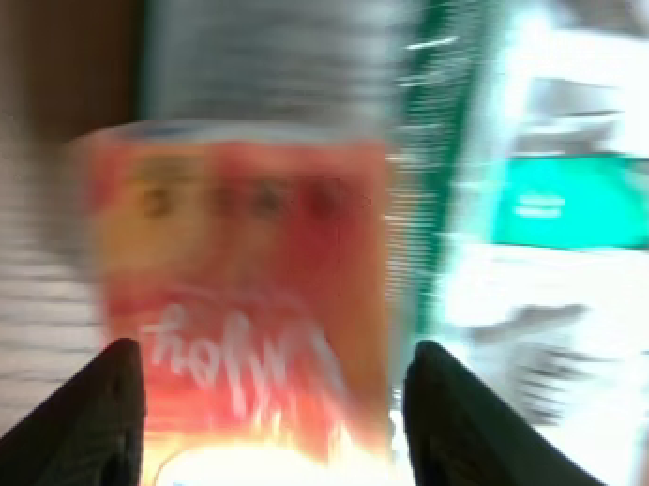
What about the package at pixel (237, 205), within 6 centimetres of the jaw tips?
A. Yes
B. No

A.

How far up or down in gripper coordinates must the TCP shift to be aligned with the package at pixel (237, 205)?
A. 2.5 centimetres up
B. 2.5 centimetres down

A.

